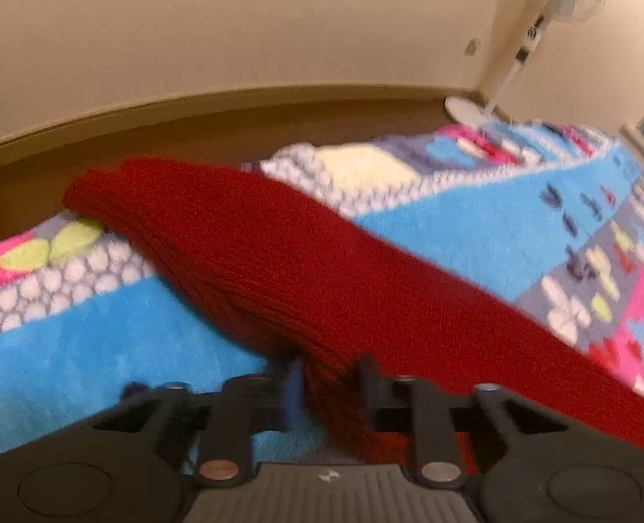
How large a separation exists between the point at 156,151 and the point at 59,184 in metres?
0.287

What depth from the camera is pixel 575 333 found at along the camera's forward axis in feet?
0.908

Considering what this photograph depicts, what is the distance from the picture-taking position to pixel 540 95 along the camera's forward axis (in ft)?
4.879

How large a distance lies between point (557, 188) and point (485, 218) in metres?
0.218

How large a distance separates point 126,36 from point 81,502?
1.021 meters

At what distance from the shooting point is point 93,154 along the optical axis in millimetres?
857

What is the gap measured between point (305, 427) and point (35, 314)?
0.145 metres

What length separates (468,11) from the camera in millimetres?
1279

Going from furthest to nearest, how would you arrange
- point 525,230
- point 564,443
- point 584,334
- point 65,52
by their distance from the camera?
point 65,52 > point 525,230 > point 584,334 > point 564,443

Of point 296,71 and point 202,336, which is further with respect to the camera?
point 296,71

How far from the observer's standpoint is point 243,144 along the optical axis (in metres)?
1.056

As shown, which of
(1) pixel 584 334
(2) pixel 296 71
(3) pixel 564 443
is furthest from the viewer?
(2) pixel 296 71

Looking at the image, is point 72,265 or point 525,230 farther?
point 525,230

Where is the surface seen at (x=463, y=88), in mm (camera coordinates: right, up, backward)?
(733, 908, -1728)

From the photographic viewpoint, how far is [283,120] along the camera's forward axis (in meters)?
1.185

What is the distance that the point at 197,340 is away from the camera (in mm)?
171

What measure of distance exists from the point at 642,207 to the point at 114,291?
3.125ft

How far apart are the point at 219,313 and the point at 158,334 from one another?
0.032m

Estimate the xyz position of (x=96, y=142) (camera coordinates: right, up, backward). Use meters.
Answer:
(-0.631, 0.337, -0.884)

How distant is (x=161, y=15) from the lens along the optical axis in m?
0.741

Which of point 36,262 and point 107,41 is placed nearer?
point 36,262

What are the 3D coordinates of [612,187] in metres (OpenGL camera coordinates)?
(0.578, 0.152, -0.579)

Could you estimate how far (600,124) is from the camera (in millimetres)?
1345
